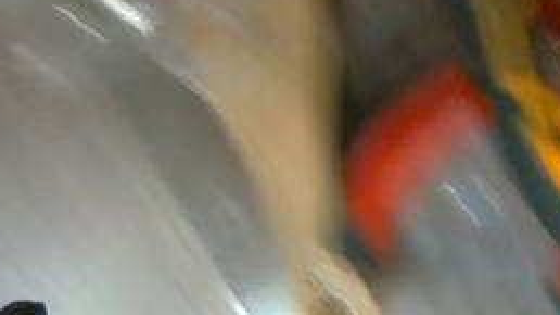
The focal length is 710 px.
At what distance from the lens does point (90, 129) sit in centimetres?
19.9

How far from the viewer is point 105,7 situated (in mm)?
181

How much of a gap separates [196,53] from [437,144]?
2.47 inches

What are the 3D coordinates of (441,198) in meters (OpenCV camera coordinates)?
(0.046, 0.011, 0.200)

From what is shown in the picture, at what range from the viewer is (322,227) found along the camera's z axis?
184 millimetres

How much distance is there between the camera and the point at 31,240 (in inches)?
8.63

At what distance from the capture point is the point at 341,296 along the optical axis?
0.194 meters

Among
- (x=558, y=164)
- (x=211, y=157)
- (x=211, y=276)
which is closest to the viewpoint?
(x=558, y=164)

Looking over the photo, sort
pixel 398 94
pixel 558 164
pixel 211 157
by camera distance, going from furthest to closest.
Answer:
1. pixel 211 157
2. pixel 398 94
3. pixel 558 164

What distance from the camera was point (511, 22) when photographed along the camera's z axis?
5.52 inches

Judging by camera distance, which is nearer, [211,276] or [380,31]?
[380,31]

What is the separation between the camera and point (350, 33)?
173 millimetres

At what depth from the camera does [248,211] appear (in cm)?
20.7

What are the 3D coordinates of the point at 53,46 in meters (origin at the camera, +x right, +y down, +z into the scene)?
(-0.060, -0.030, 0.187)

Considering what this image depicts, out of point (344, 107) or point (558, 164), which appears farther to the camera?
point (344, 107)

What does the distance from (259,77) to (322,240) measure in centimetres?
4.7

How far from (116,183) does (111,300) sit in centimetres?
4.3

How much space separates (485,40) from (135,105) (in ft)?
0.320

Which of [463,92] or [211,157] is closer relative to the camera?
[463,92]

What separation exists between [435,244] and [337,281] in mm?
34

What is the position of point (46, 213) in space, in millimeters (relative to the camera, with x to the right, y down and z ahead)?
(-69, 16, 214)

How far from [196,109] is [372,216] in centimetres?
5.5

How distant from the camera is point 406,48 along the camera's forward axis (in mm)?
171
